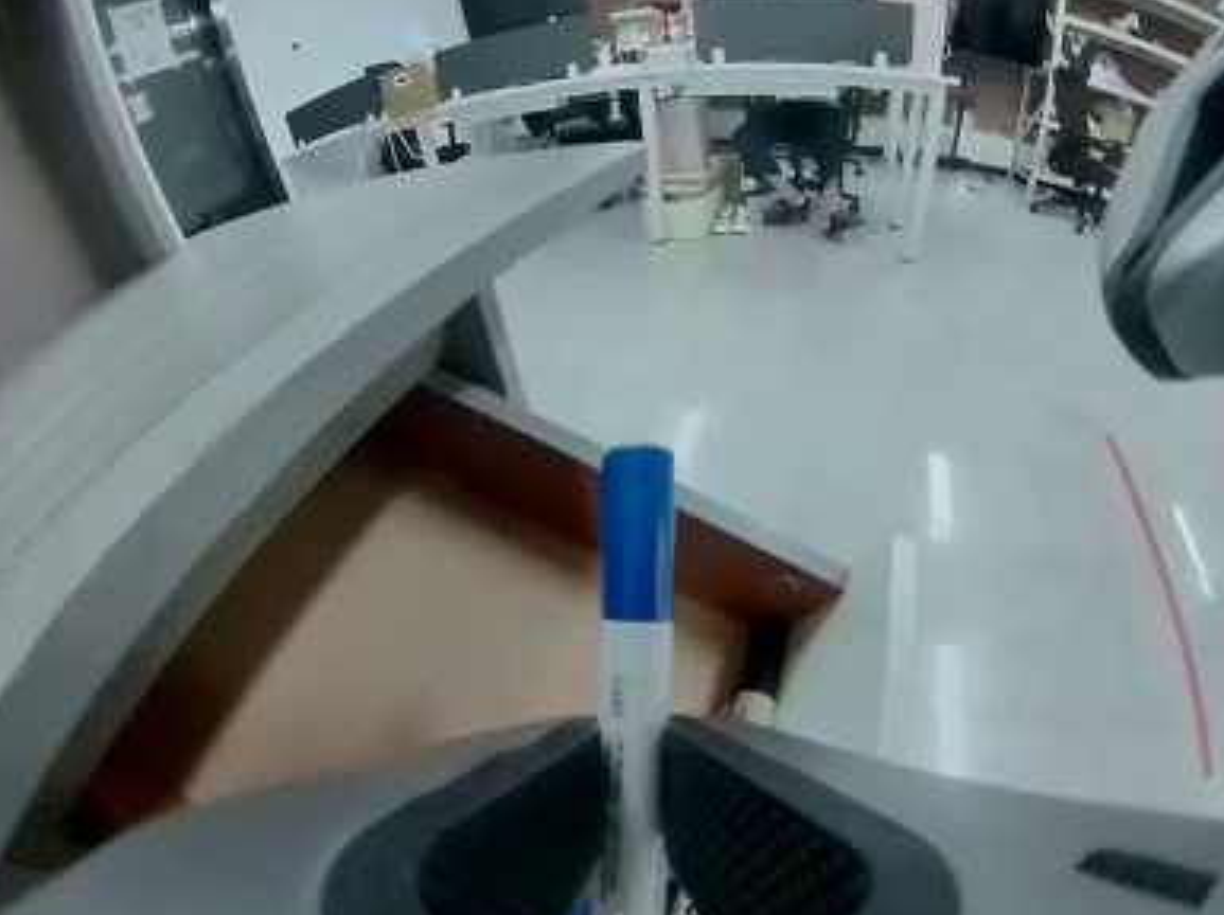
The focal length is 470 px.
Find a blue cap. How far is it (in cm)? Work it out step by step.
Position in the image: (634, 471)
Endpoints: (637, 446), (637, 621)
Apparent size = 621 - 446 = 175 px
Actual size ~ 4.0 cm
Depth = focal length * actual size / apparent size = 470 * 4.0 / 175 = 10.7 cm
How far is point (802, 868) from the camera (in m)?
0.062
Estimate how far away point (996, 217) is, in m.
2.181
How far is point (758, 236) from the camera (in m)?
2.014
